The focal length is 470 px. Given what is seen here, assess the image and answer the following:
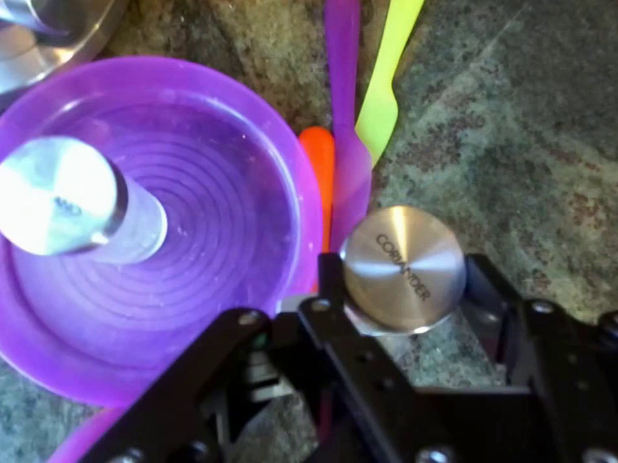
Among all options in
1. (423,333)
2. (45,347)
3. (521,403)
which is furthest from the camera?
(423,333)

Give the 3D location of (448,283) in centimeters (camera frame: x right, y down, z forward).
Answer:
(4.6, 1.7, 15.4)

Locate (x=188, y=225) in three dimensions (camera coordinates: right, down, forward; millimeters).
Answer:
(-67, -3, 265)

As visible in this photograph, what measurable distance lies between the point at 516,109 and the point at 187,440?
0.290m

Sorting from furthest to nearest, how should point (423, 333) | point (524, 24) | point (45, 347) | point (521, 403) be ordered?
1. point (524, 24)
2. point (423, 333)
3. point (45, 347)
4. point (521, 403)

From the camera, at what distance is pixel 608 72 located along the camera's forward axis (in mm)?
311

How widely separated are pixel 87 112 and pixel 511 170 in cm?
25.2

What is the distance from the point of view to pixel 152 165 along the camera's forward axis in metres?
0.267

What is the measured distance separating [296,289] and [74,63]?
0.569ft

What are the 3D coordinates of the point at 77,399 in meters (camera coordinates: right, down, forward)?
(-0.113, 0.082, 0.231)

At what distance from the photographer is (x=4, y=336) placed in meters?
0.235

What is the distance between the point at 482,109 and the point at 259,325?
24.0 centimetres

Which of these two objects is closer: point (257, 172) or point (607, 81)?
point (257, 172)

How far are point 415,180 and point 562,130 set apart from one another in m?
0.105

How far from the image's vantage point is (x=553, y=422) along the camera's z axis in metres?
0.077

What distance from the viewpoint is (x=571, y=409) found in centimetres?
8.1

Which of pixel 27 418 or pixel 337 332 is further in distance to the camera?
pixel 27 418

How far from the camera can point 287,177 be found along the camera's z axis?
0.269m

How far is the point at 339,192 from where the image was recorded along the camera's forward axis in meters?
0.277

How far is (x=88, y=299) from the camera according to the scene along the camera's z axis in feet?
0.838

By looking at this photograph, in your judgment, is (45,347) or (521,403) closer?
(521,403)

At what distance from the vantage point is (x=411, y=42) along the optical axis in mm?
298

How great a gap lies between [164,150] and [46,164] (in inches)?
4.01
